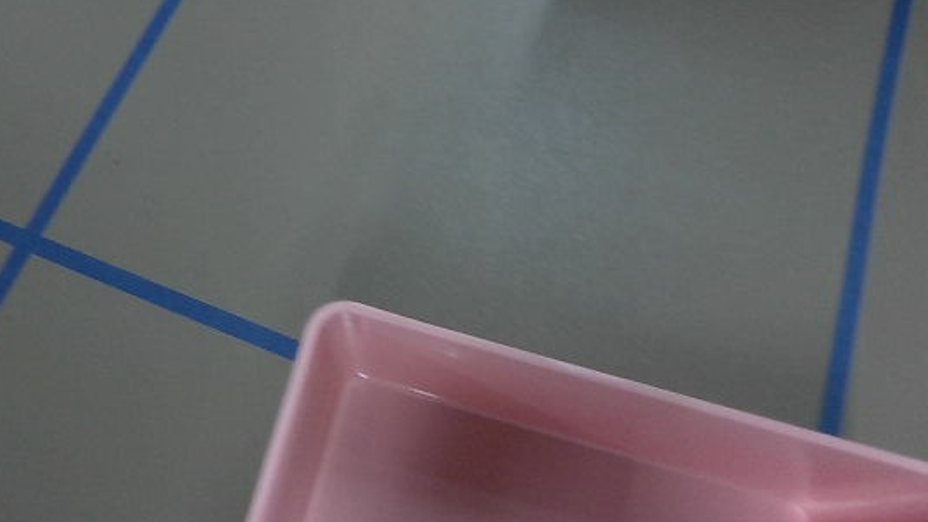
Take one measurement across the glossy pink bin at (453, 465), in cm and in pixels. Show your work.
Physical size ≈ 22.1 cm
Edge pixels: (268, 451), (880, 451)
Size in pixels = 880 - 268 = 612 px
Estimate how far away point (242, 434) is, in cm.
38.0
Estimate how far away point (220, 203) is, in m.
0.426
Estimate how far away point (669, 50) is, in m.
0.464
